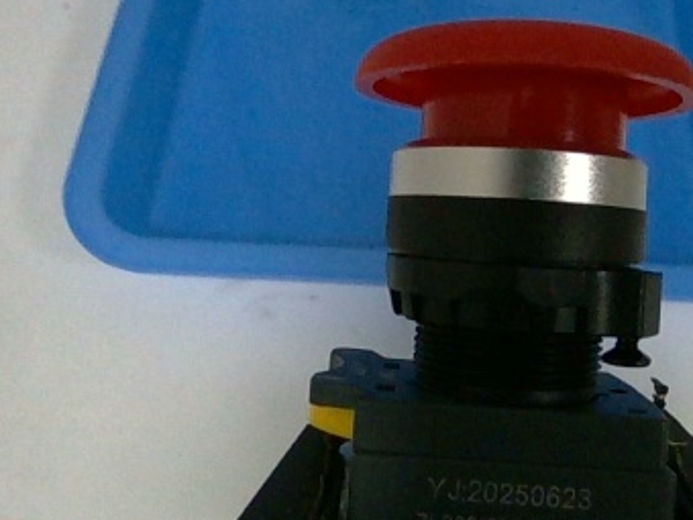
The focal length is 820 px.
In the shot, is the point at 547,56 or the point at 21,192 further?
the point at 21,192

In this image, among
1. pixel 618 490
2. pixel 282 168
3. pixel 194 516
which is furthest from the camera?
pixel 282 168

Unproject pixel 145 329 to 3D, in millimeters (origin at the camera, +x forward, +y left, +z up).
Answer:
(307, 73, -25)

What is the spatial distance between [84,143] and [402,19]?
0.154 meters

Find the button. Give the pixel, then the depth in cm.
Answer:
[528,264], 7.9 cm

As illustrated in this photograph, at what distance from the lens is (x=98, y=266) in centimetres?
31.9

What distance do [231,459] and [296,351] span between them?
0.145ft

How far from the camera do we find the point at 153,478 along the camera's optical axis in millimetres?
282

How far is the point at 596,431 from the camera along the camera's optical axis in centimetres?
7.6

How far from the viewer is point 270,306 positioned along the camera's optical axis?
1.014 feet

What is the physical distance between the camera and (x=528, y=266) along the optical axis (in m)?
0.079

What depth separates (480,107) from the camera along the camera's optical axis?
8.3 cm

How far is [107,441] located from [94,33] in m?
0.191

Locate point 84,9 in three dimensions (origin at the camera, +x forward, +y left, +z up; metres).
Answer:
(0.384, 0.122, 0.117)

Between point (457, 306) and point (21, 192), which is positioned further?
point (21, 192)

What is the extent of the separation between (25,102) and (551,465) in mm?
337

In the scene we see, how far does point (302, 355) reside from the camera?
11.79 inches

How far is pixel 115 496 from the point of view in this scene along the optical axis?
279mm
